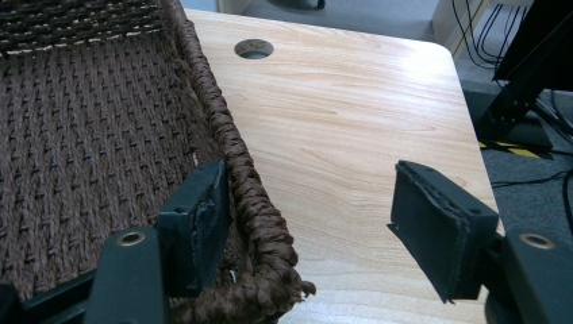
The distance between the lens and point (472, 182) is 24.6 cm.
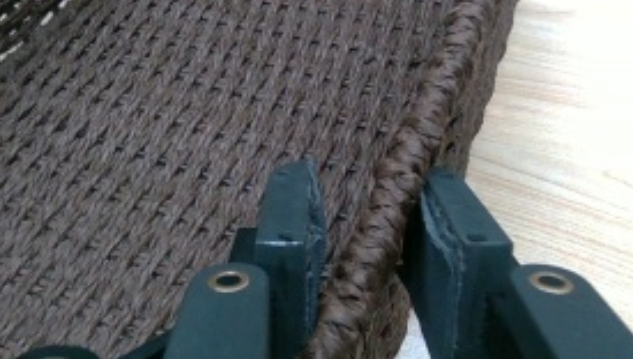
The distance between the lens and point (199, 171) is 21.9 cm.
